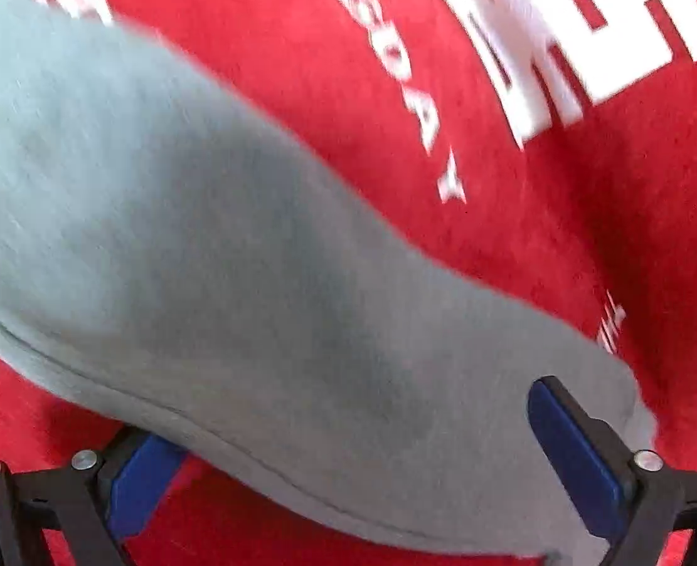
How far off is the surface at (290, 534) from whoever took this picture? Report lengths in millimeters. Around 110 mm.
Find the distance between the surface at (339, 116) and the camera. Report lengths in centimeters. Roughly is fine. Around 14 cm.
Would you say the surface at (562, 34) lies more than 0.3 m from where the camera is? No.
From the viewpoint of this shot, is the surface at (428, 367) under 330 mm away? Yes.
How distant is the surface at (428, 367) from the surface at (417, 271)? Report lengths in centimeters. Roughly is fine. Around 4 cm.
